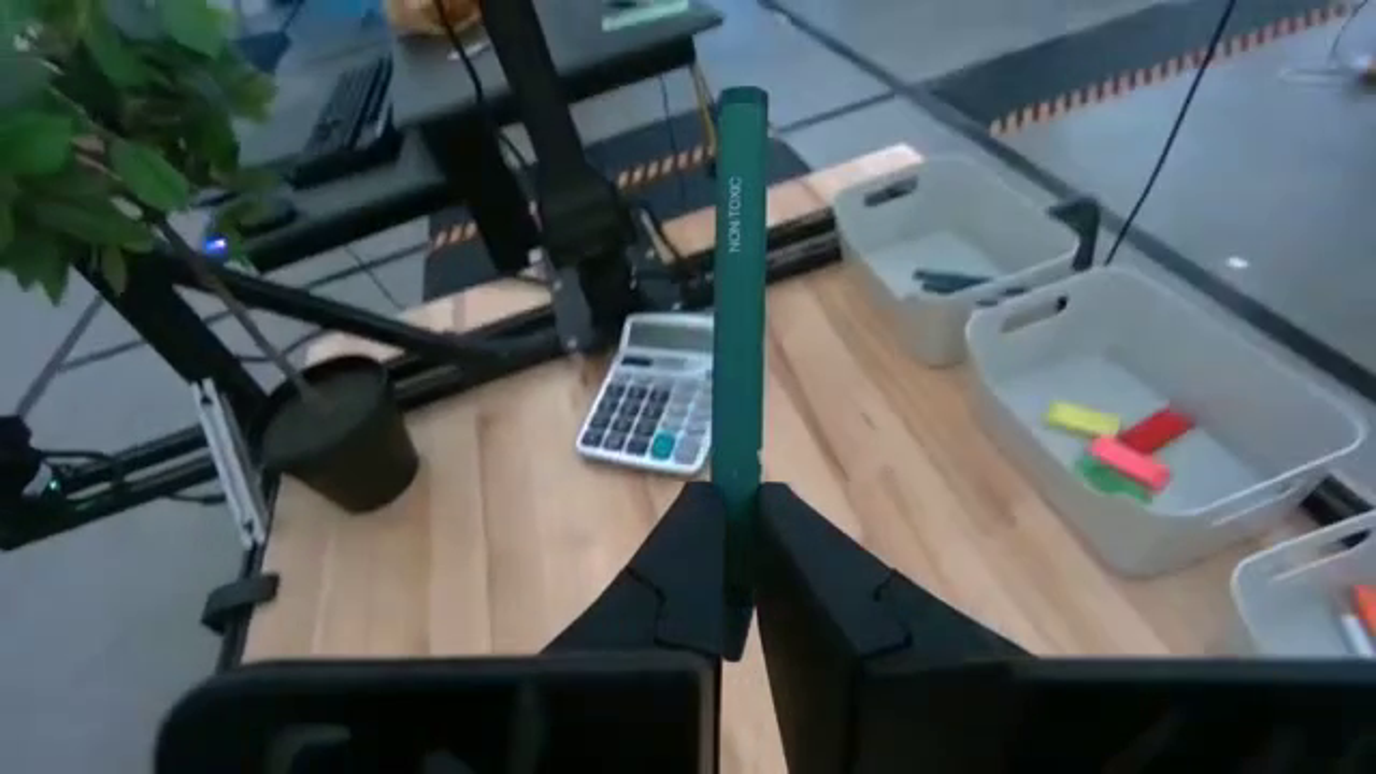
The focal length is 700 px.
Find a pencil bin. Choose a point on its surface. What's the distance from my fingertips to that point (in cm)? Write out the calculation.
Where the fingertips would meet: pixel (750, 511), depth ≈ 10.9 cm
Pencil bin: pixel (1097, 342), depth ≈ 54.6 cm
Forward = object depth - fingertip depth = 54.6 - 10.9 = 43.7 cm
Right of the fingertips ≈ 31.6 cm
Down from the fingertips ≈ -5.8 cm
Straight-line distance = √(forward² + right² + down²) = √(43.7² + 31.6² + (-5.8)²) = 54.2 cm
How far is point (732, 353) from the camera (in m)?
0.108
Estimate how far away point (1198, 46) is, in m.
2.669
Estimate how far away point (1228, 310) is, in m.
1.689
